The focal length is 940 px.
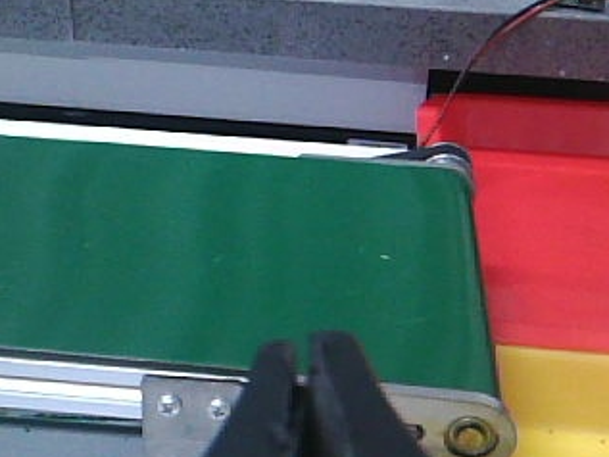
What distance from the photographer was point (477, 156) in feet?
1.91

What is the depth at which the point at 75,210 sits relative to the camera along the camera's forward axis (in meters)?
0.38

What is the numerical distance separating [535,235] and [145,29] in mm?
258

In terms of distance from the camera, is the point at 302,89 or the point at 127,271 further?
the point at 302,89

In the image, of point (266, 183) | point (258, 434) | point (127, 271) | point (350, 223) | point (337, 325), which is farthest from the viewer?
point (266, 183)

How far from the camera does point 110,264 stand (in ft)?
1.13

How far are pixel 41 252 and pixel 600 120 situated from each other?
1.184ft

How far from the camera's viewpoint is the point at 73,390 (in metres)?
0.30

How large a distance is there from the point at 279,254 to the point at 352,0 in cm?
24.4

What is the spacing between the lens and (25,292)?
326 millimetres

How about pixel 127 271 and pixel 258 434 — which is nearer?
pixel 258 434

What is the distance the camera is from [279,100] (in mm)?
595

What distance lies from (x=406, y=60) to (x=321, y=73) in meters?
0.05

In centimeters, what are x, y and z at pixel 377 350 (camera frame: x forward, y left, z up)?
(30.8, -2.3, -3.9)

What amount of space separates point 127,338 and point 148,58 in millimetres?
312

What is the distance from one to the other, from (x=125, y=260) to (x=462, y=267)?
0.12 metres

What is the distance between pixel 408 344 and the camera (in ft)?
1.02

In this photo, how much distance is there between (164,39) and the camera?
1.861 ft

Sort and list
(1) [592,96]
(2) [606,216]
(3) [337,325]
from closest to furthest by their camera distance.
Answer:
(3) [337,325]
(2) [606,216]
(1) [592,96]

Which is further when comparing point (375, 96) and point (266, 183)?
point (375, 96)

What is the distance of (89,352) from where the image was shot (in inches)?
11.85

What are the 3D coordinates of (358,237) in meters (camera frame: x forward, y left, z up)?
(0.367, -0.021, -0.003)

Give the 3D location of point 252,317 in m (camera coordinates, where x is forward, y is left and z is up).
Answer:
(0.320, 0.017, -0.030)
